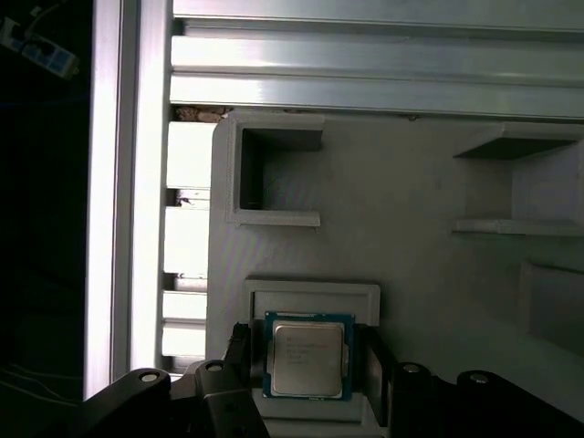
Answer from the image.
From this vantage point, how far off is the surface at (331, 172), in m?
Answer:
Looks like 0.16 metres.
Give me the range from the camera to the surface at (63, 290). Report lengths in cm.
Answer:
Around 102 centimetres.
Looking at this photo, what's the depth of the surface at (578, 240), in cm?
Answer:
Depth: 16 centimetres.
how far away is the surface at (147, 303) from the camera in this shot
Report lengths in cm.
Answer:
17 centimetres.
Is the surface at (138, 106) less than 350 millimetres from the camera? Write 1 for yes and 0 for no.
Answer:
1
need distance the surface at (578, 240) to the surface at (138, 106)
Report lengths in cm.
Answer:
Approximately 21 centimetres.
